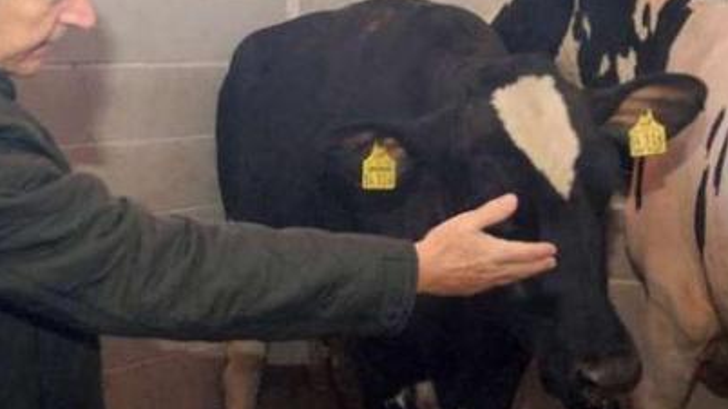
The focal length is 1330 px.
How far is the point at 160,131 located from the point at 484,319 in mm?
1729

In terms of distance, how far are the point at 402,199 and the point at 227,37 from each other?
5.99ft

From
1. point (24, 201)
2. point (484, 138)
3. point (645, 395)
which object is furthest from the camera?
point (645, 395)

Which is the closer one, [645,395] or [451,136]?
[451,136]

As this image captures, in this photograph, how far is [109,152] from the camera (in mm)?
4353

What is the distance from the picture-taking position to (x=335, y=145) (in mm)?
3036

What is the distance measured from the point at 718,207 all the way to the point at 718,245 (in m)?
0.09

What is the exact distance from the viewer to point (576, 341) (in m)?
2.74

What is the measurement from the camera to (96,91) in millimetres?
4290

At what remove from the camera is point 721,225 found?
304 centimetres

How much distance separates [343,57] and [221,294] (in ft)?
6.99

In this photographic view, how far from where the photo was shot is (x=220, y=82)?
189 inches

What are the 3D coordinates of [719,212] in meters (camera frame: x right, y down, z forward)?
(0.83, 0.02, 3.05)

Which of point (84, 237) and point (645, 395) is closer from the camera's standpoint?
point (84, 237)

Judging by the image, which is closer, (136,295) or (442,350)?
(136,295)

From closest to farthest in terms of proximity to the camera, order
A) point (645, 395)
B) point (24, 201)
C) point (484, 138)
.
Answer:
point (24, 201) → point (484, 138) → point (645, 395)

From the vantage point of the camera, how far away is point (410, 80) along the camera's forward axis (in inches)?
140

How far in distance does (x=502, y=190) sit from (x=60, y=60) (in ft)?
5.91

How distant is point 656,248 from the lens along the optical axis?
354 cm

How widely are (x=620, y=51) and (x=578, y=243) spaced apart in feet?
4.57

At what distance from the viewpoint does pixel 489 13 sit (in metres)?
4.64

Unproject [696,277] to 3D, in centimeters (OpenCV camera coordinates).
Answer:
(87, 19, 342)

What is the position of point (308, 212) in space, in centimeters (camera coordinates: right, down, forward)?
(-15, 2, 375)
